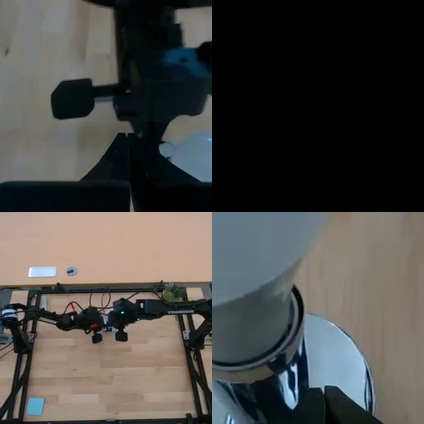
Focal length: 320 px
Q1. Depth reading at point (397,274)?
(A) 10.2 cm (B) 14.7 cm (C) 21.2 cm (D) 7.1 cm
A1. C

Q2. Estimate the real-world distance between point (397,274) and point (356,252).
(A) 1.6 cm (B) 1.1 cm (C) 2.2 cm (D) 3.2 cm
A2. D

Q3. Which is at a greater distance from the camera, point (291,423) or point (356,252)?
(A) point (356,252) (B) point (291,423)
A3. A

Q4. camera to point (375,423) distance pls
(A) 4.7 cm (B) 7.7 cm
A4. B

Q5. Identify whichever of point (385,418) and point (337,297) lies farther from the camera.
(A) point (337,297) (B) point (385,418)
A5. A

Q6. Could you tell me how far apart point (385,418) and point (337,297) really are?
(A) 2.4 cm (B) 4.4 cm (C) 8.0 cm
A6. C

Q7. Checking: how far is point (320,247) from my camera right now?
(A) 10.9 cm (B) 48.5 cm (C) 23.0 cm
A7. C

